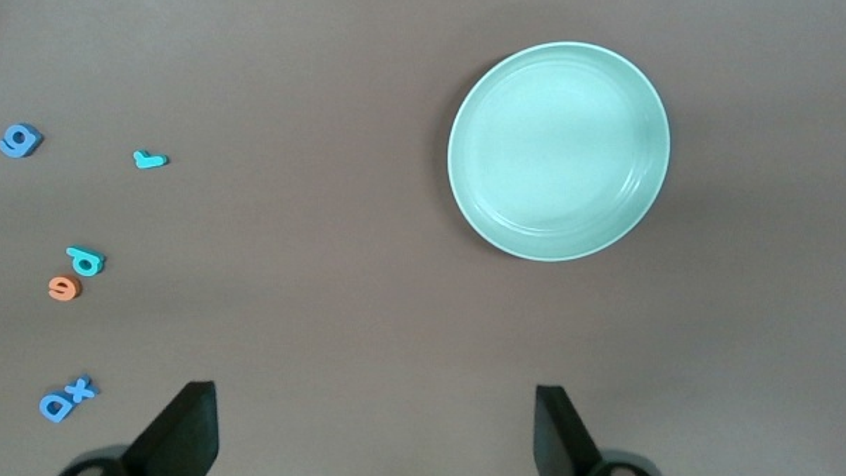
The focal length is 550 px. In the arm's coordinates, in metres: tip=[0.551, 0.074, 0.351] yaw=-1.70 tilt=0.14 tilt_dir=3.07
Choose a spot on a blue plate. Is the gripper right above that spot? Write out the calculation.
Blue plate: pixel (559, 144)
Going straight down, the gripper lands at: (398, 165)
Offset right in the picture ≈ 0.149 m
Offset up in the picture ≈ 0.018 m
Picture right, in the arm's axes = (cos(yaw), sin(yaw)) = (cos(-1.70), sin(-1.70)) = (-0.129, -0.992)
Picture up, in the arm's axes = (-sin(yaw), cos(yaw)) = (0.992, -0.129)
Move = offset right · picture right + offset up · picture up = 0.149 · (-0.129, -0.992) + 0.018 · (0.992, -0.129) = (-0.001, -0.150) m
New position = tip + move = (0.551, 0.074) + (-0.001, -0.150) = (0.550, -0.076) m
Distance to move = √((-0.001)² + (-0.150)²) = 0.150 m
Lined up (within 0.02 m)? 0.150 ≥ 0.02, so no
